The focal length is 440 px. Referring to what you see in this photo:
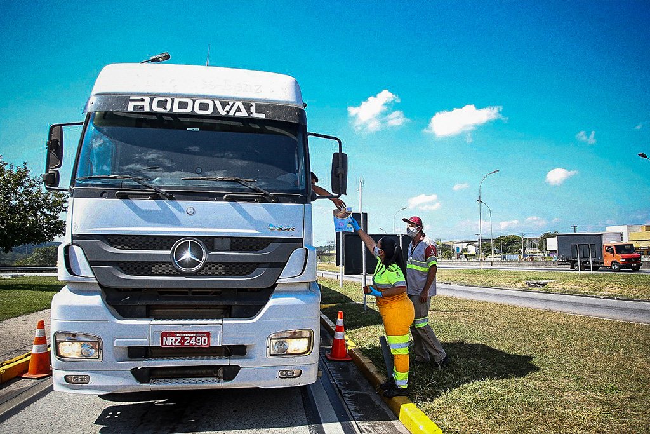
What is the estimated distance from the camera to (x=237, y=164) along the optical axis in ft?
13.9

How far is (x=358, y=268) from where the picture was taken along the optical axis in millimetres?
11516

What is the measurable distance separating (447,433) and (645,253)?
70.6m

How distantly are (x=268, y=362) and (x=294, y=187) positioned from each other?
160cm

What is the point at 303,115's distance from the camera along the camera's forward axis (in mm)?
4625

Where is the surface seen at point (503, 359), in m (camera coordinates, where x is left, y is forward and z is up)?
(-2.50, 6.17, -2.00)

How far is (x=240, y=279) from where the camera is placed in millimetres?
3816

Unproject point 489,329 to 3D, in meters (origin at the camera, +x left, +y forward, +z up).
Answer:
(-3.25, 8.70, -2.23)

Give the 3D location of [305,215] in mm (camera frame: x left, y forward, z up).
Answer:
(188, 4125, 12)

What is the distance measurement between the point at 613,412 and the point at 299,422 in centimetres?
296

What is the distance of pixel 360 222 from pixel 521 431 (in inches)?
333

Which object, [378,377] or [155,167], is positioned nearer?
[155,167]

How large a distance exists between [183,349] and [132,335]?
1.38ft

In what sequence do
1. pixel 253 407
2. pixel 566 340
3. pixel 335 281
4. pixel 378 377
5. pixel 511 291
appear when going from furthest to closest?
1. pixel 335 281
2. pixel 511 291
3. pixel 566 340
4. pixel 378 377
5. pixel 253 407

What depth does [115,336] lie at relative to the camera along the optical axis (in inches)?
141

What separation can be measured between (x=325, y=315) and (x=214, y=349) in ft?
25.2

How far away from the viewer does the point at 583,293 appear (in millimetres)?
19547

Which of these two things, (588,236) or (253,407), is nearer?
(253,407)

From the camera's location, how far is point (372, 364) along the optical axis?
19.7 ft

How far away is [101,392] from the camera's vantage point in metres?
3.64

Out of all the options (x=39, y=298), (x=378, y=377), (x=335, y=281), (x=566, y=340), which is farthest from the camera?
(x=335, y=281)

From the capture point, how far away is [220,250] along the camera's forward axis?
3.83 metres

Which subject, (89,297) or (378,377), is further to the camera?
(378,377)
